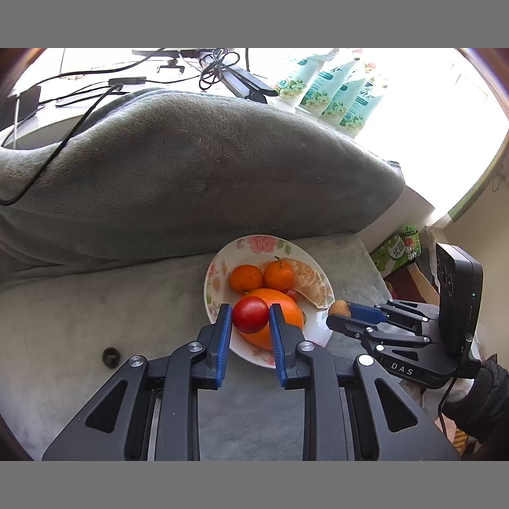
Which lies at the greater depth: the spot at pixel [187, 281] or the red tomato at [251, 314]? the spot at pixel [187, 281]
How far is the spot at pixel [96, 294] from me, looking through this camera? 18.0 centimeters
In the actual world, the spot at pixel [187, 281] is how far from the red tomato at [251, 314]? 14.8 centimeters
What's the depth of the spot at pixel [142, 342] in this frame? 17.6 centimeters
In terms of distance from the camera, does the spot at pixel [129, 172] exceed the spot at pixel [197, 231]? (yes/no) no
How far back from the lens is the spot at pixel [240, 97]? 14.0 centimeters
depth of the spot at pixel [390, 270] 63.5 centimeters
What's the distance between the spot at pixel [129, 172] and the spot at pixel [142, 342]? 16.9 centimeters
